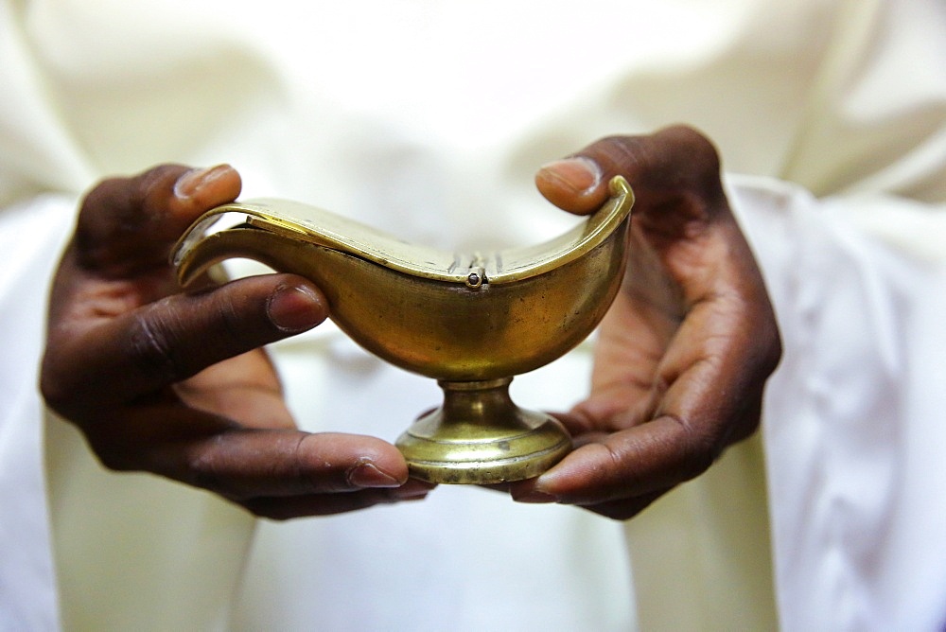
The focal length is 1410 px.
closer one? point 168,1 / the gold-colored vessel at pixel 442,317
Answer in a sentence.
Between the gold-colored vessel at pixel 442,317 and point 168,1, the nearer to the camera turns out to be the gold-colored vessel at pixel 442,317.

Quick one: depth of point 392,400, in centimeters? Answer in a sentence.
Point 392,400 has a depth from the camera of 53.5 centimeters.

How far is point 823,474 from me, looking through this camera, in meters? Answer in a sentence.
Measured from the camera, point 823,474 is 0.478 meters away.

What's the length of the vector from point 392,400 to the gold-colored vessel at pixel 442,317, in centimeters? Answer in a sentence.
A string stretched from point 392,400 to the gold-colored vessel at pixel 442,317 would measure 15.3 centimeters.

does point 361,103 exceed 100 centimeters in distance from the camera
No

